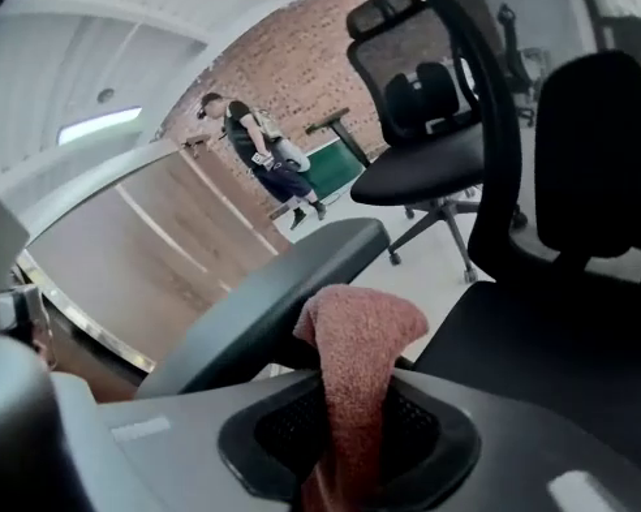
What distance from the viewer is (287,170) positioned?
1.90m

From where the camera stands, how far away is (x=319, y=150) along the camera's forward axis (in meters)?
2.23

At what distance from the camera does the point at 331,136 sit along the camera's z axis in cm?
256.0

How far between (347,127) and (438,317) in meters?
2.75

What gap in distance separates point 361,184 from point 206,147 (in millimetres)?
837

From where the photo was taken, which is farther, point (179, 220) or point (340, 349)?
point (179, 220)

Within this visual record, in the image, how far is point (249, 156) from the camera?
1.72m

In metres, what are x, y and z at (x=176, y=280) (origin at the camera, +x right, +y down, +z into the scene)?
(-0.459, 0.072, 0.569)

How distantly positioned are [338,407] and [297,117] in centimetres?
310.8

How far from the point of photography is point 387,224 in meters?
1.24

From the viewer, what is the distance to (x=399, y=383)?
6.5cm

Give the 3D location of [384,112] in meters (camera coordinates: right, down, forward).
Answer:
(0.281, -0.692, 0.792)

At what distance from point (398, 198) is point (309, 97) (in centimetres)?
261.8

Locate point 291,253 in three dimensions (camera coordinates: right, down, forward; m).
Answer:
(-0.024, -0.002, 0.159)

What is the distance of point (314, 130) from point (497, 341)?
80.8 centimetres

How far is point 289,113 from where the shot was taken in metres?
2.43

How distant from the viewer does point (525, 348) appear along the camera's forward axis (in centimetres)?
12.5

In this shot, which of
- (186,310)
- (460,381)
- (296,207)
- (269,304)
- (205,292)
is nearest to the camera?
(269,304)

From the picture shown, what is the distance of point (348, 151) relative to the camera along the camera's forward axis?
7.466 feet

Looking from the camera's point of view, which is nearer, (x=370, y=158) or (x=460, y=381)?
(x=460, y=381)

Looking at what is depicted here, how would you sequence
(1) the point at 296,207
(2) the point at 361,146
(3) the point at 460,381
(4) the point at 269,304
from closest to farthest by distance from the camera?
(4) the point at 269,304 < (3) the point at 460,381 < (1) the point at 296,207 < (2) the point at 361,146

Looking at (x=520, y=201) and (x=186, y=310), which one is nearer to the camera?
(x=520, y=201)

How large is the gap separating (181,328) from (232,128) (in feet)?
5.72
